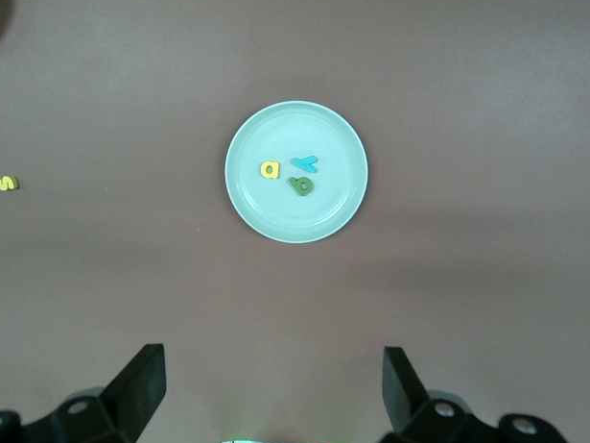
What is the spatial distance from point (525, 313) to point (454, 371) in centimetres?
14.8

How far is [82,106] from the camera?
52.6cm

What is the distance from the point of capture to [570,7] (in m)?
0.474

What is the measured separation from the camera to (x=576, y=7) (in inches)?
18.63

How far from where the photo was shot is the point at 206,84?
0.513 m

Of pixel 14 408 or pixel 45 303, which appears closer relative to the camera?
pixel 45 303

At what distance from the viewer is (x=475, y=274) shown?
1.868ft

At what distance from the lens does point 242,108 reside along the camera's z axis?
1.705 ft

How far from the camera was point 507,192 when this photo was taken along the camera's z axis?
1.759ft

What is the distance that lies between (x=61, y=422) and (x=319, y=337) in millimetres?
533

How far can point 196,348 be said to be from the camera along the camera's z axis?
621mm

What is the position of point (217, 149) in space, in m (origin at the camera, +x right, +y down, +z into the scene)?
(-0.112, -0.104, 0.536)

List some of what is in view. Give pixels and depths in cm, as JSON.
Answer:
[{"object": "green plate", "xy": [328, 205], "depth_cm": 54.5}]

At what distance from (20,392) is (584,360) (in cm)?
96.0

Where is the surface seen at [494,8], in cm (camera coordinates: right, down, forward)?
(26.2, -28.0, 47.7)

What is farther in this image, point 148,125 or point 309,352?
point 309,352

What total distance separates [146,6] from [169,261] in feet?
1.182
